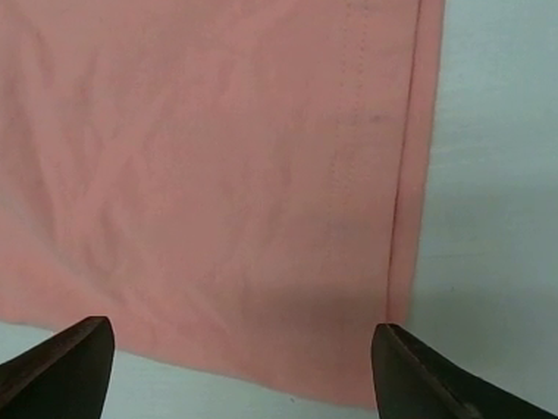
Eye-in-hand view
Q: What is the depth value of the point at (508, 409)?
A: 8.6cm.
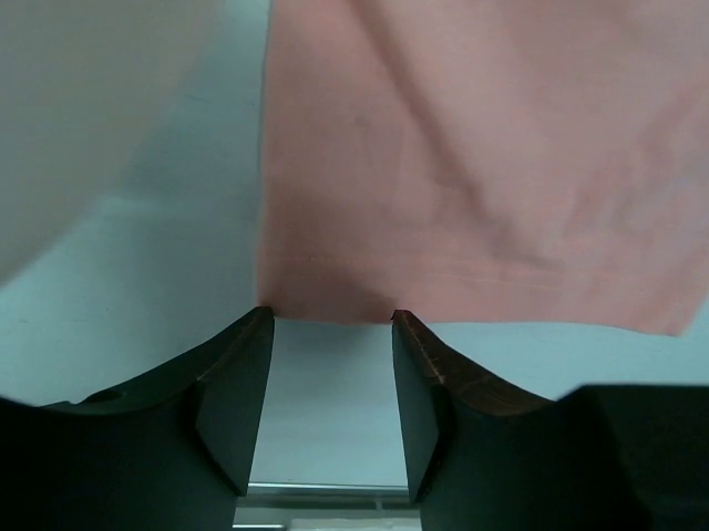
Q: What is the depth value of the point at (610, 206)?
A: 14.6cm.
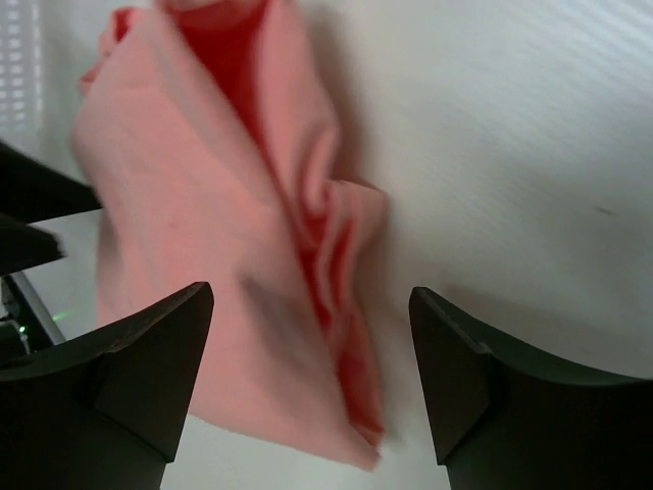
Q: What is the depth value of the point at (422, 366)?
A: 12.9cm.
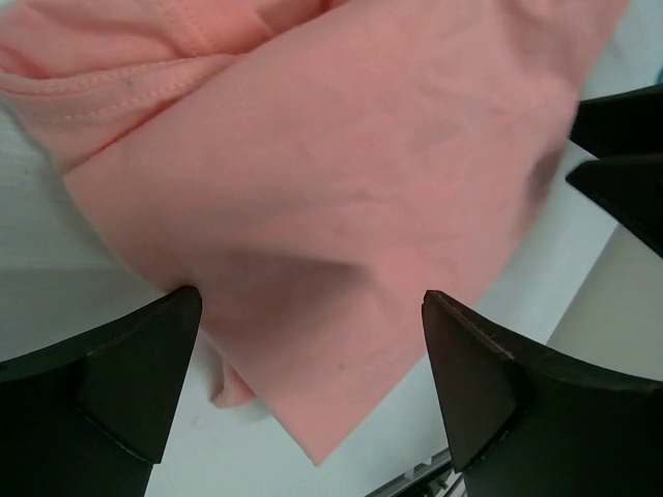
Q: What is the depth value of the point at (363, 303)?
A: 18.5cm.
